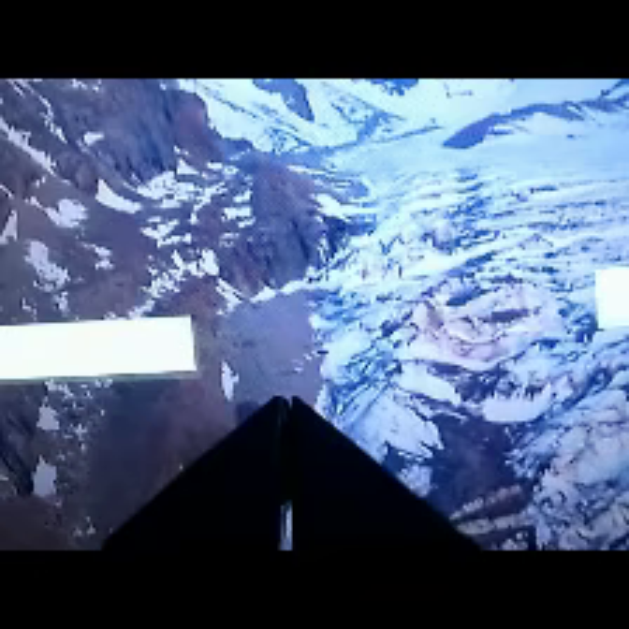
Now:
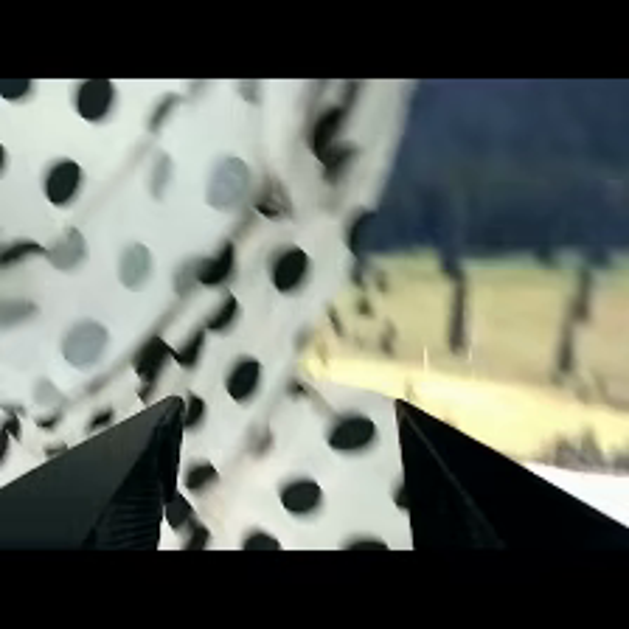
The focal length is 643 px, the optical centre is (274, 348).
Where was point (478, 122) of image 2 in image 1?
out of view
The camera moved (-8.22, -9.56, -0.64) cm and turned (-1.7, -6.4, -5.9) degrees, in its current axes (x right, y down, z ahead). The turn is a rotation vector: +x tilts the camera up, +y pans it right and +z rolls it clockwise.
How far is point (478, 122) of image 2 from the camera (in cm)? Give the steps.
Match in image 1: out of view, so can't triangulate
Depth by eye ≈ 33.7 cm
